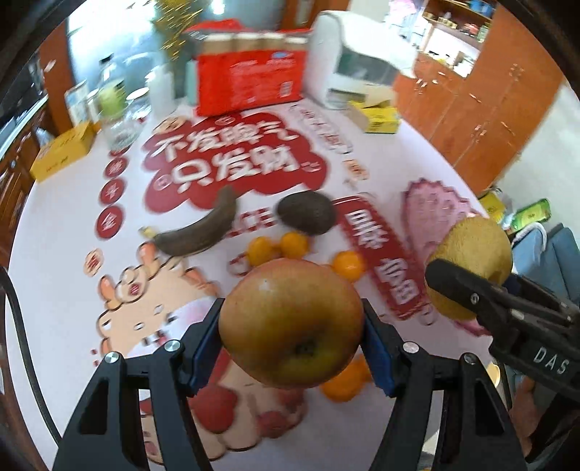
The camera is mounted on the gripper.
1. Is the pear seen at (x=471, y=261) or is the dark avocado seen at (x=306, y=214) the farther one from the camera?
The dark avocado.
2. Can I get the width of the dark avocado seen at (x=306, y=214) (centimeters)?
~7.4 cm.
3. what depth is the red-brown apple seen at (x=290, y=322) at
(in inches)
~2.9 in.
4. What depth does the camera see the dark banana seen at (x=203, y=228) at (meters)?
~0.245 m.
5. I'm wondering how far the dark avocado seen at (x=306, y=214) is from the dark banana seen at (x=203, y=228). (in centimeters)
~12.4 cm.
